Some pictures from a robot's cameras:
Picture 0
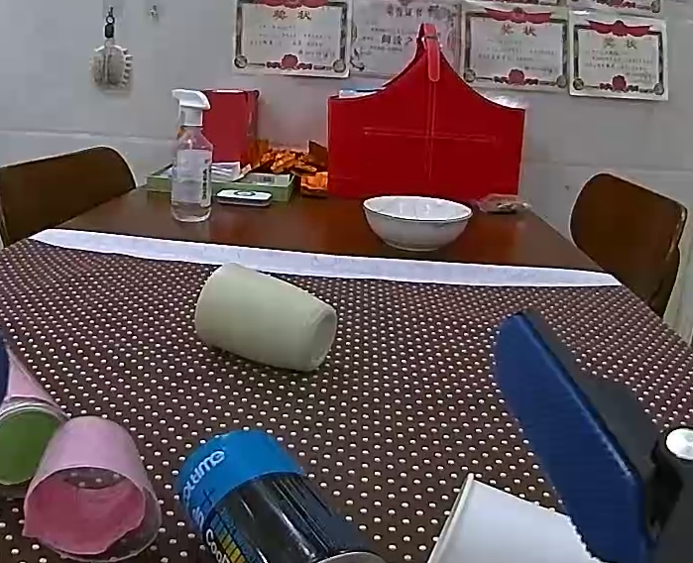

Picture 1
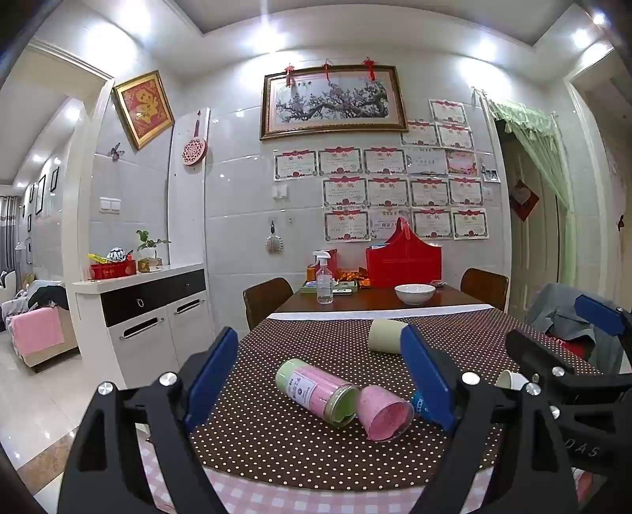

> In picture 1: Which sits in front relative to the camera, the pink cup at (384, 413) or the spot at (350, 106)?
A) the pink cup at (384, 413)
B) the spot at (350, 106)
A)
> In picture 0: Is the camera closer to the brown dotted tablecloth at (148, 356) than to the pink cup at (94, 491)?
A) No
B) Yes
A)
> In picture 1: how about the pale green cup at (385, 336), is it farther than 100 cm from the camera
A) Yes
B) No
B)
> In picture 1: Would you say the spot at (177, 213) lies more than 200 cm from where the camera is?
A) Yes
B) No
B)
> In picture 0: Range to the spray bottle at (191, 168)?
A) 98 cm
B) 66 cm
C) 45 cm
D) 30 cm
A)
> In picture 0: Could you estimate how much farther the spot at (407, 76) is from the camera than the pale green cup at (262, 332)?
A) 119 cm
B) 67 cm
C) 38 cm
B)
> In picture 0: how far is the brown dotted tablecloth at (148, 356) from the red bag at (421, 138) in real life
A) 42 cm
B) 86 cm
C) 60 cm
B)
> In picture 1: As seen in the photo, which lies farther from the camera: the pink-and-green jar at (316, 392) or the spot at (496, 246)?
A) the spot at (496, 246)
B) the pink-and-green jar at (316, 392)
A)
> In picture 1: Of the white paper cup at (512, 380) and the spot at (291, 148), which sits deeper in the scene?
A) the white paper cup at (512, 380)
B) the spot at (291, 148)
B)
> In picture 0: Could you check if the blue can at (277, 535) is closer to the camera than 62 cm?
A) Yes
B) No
A)
